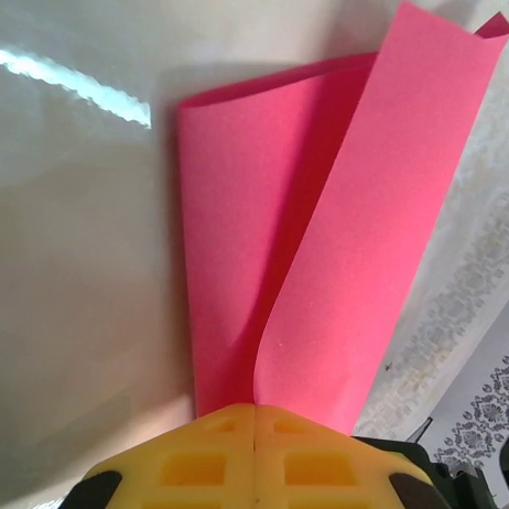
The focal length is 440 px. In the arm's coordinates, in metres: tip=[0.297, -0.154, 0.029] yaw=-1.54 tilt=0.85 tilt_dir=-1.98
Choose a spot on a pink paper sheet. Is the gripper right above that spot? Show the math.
Pink paper sheet: at (318, 165)
Going straight down, the gripper lands at: (234, 406)
Error right in the image ≈ 0.028 m
Error up in the image ≈ 0.047 m
Image right, in the arm's axes = (cos(yaw), sin(yaw)) = (cos(-1.54), sin(-1.54)) = (0.031, -1.000)
Image up, in the arm's axes = (-sin(yaw), cos(yaw)) = (1.000, 0.031)
Move = error right × image right + error up × image up = 0.028 × (0.031, -1.000) + 0.047 × (1.000, 0.031) = (0.048, -0.027) m
Target = tip + move = (0.297, -0.154) + (0.048, -0.027) = (0.345, -0.181) m
Length of the move = √(0.048² + (-0.027)²) = 0.055 m
Lined up (within 0.02 m)? 0.055 ≥ 0.02, so no
